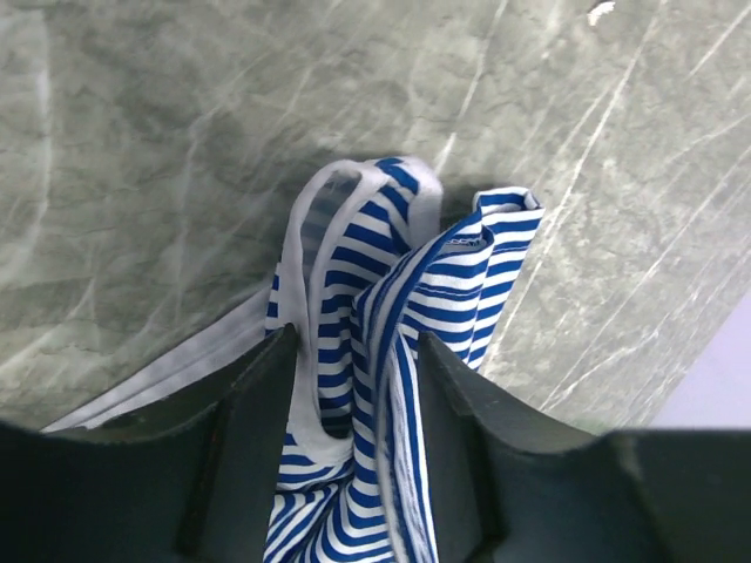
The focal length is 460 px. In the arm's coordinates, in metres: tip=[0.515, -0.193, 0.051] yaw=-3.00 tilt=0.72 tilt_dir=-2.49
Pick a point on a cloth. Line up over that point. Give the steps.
Cloth: pixel (369, 275)
Spot straight below the gripper: (327, 314)
Error right in the picture ≈ 0.020 m
Error up in the picture ≈ 0.007 m
Picture right, in the arm's axes = (cos(yaw), sin(yaw)) = (cos(-3.00), sin(-3.00)) = (-0.990, -0.141)
Picture up, in the arm's axes = (-sin(yaw), cos(yaw)) = (0.141, -0.990)
Move = error right × picture right + error up × picture up = 0.020 × (-0.990, -0.141) + 0.007 × (0.141, -0.990) = (-0.019, -0.010) m
Target = tip + move = (0.515, -0.193) + (-0.019, -0.010) = (0.496, -0.203) m
Distance to move = √((-0.019)² + (-0.010)²) = 0.021 m
Lined up to begin with (within 0.02 m)? 0.021 ≥ 0.02, so no
